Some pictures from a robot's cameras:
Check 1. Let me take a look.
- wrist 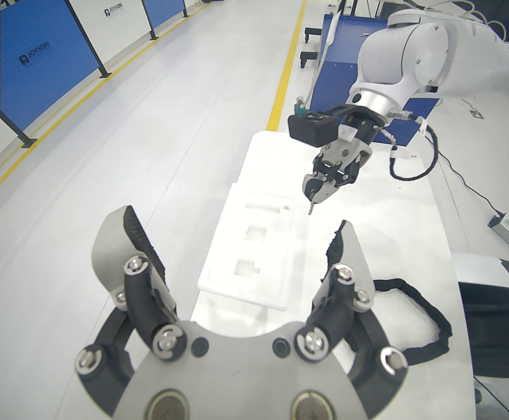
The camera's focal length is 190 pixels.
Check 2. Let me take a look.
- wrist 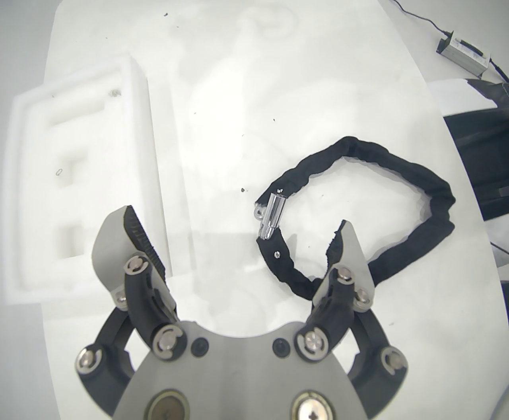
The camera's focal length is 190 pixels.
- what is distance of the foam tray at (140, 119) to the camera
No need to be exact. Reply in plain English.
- From the viewpoint of this photo, the foam tray at (140, 119) is 246 millimetres away.
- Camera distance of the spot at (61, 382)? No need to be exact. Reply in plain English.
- Seen from the camera, the spot at (61, 382) lies at a depth of 211 millimetres.
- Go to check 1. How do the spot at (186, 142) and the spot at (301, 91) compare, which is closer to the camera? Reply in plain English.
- Measured from the camera, the closer of the spot at (186, 142) and the spot at (301, 91) is the spot at (186, 142).
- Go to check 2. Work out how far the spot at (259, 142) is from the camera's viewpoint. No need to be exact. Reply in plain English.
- The image puts the spot at (259, 142) at a depth of 251 millimetres.
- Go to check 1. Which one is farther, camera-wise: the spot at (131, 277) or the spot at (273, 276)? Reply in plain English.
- Of the two, the spot at (131, 277) and the spot at (273, 276), the farther is the spot at (273, 276).
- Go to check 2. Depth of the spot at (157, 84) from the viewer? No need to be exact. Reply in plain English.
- Looking through the camera, the spot at (157, 84) is about 282 millimetres away.
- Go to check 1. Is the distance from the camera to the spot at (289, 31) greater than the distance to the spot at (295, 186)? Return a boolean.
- true
